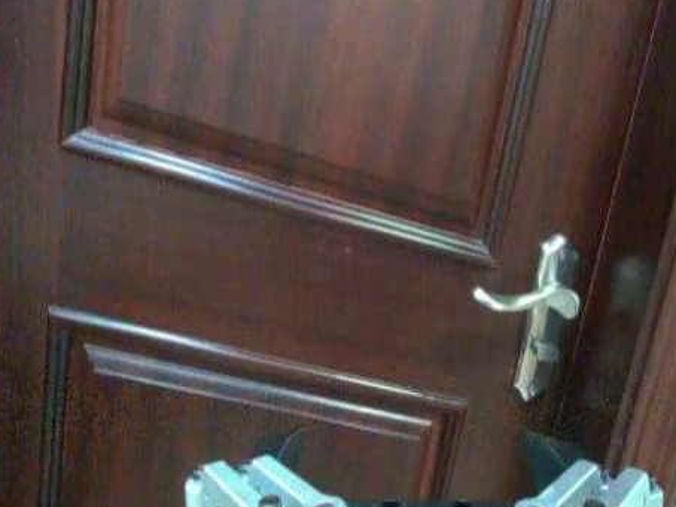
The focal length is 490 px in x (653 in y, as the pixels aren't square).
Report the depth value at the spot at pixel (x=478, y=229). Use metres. 0.531 metres
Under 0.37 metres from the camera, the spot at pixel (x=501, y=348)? no
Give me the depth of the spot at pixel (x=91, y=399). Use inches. 21.9 inches
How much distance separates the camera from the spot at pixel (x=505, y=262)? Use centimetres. 53.6 centimetres
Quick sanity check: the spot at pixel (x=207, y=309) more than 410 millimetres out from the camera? yes
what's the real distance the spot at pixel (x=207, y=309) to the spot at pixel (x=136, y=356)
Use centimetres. 8.7 centimetres
